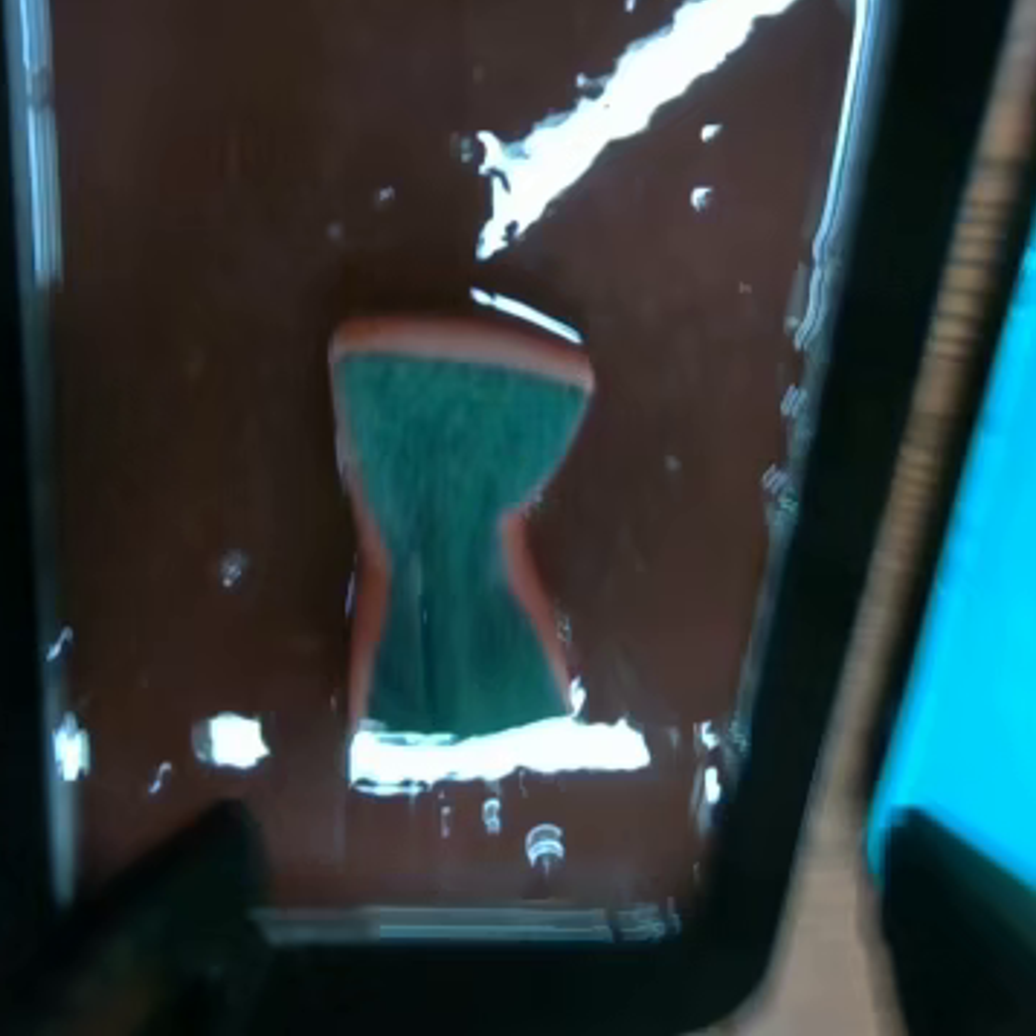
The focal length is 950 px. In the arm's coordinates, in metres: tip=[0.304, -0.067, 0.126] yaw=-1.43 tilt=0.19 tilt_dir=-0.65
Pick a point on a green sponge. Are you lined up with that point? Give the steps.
Green sponge: pixel (459, 393)
Going straight down, the gripper lands at: (494, 511)
Offset right in the image ~ -0.007 m
Offset up in the image ~ 0.025 m
Image right, in the arm's axes = (cos(yaw), sin(yaw)) = (cos(-1.43), sin(-1.43)) = (0.140, -0.990)
Image up, in the arm's axes = (-sin(yaw), cos(yaw)) = (0.990, 0.140)
Move = offset right * image right + offset up * image up = -0.007 * (0.140, -0.990) + 0.025 * (0.990, 0.140) = (0.024, 0.010) m
New position = tip + move = (0.304, -0.067) + (0.024, 0.010) = (0.328, -0.057) m
Length of the move = sqrt(0.024**2 + 0.010**2) = 0.026 m
Lined up (within 0.02 m)? 0.026 >= 0.02, so no
